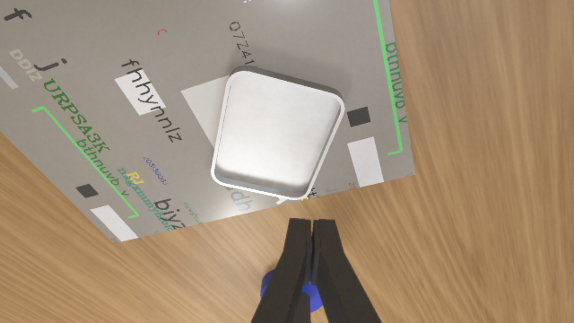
Q: Along the viewing direction, how far away is the tray at (273, 132), in cm? No need to be exact.
A: 32 centimetres
Q: Along the viewing direction, how far away is pixel (447, 294), in cm? No need to be exact.
A: 49 centimetres
Q: Along the viewing direction, how far away is pixel (215, 132), in cm? No need to be exact.
A: 32 centimetres
Q: Along the viewing direction, how far away is pixel (21, 24), in cm? No need to be exact.
A: 27 centimetres
Q: Along the viewing direction, how far away is pixel (176, 224), in cm? No need to be exact.
A: 41 centimetres
Q: Along the viewing direction, how far away is pixel (433, 182), in cm? No need to be exact.
A: 36 centimetres
Q: What is the true 3D distance from pixel (433, 182) to the tray at (273, 132), in cm? No need to be exact.
A: 18 centimetres
